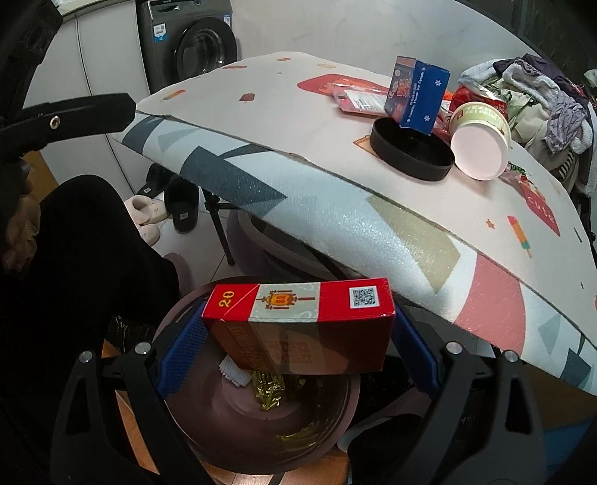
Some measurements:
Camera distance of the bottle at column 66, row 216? not visible
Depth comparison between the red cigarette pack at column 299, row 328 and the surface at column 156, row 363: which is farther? the red cigarette pack at column 299, row 328
